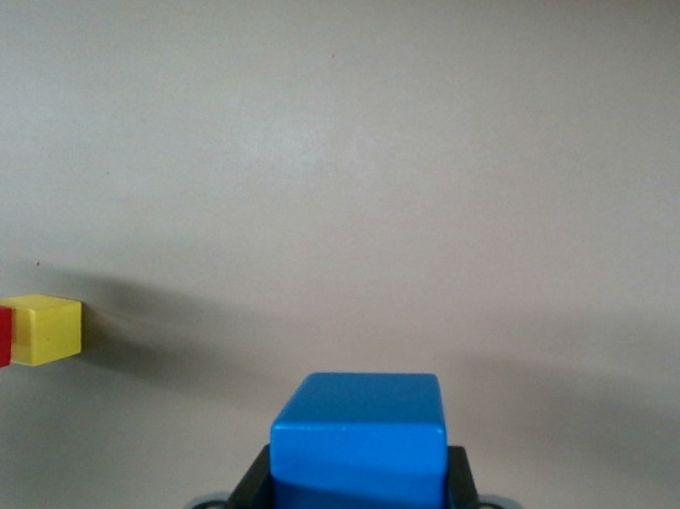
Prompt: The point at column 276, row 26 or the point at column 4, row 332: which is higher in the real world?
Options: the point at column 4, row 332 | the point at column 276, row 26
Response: the point at column 4, row 332

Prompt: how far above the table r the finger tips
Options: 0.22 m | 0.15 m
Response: 0.22 m

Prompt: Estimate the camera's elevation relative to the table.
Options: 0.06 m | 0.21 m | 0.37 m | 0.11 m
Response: 0.37 m

